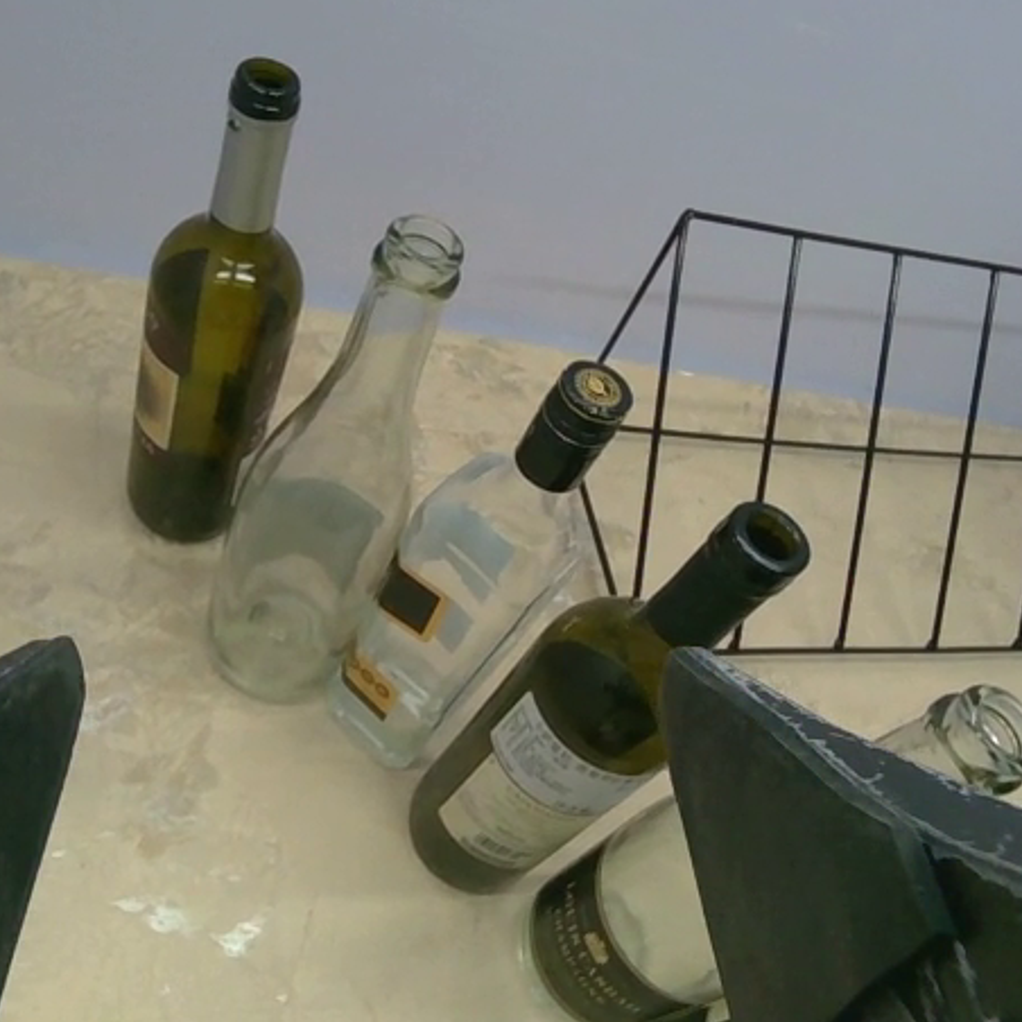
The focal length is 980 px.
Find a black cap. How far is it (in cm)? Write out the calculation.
Position in the image: (586, 401)
Edge pixels: (533, 484), (610, 369)
Apparent size = sqrt((610 - 533)^2 + (484 - 369)^2) = 138 px
Real size: about 5.3 cm
Distance = focal length * real size / apparent size = 980 * 5.3 / 138 = 37.6 cm
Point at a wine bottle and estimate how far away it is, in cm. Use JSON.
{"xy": [555, 751], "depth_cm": 39.1}
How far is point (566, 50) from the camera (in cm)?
61.9
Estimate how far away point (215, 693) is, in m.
0.542
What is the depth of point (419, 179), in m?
0.685
